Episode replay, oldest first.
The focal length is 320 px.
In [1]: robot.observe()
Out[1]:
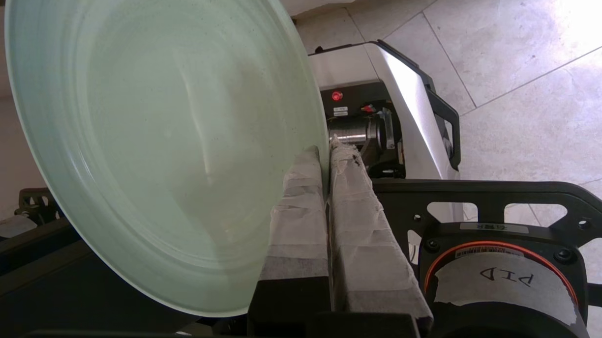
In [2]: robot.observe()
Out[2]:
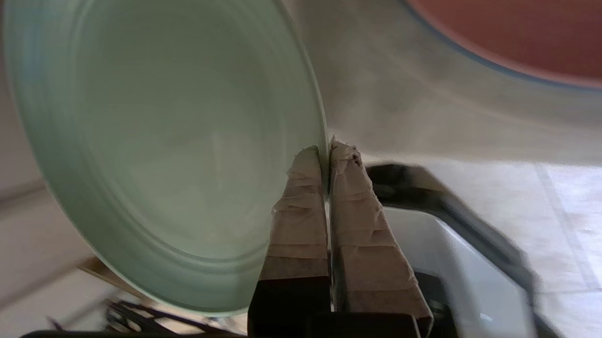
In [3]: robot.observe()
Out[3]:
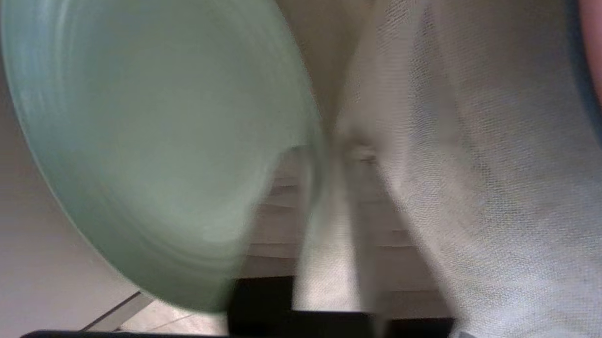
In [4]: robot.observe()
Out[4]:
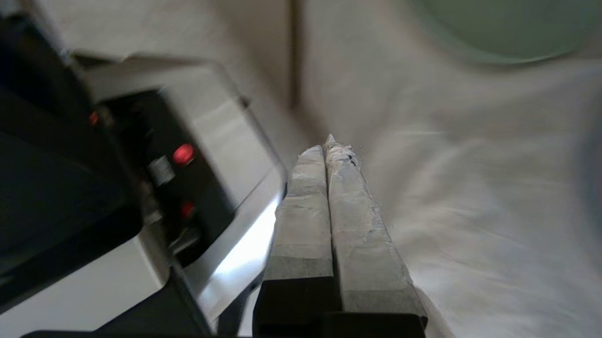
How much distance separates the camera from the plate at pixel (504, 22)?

0.300 m, roughly.

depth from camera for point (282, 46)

Maybe 0.497 m.

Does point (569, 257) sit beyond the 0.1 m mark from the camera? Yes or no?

Yes.

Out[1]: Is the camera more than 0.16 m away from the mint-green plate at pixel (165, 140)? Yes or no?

Yes.

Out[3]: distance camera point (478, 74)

Maybe 0.082 m.

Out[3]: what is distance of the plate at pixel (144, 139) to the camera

Somewhere near 0.190 m.

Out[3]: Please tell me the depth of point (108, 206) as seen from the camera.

About 0.205 m.

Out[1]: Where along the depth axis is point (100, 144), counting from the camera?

Roughly 0.205 m.

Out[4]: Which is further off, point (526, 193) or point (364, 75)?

I think point (364, 75).

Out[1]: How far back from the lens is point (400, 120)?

About 0.817 m from the camera.

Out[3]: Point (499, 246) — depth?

Approximately 0.100 m.

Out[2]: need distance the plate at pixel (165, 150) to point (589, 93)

roughly 0.213 m

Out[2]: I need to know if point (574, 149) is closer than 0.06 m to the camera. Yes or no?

No.

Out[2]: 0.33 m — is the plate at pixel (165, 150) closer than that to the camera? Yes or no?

Yes.

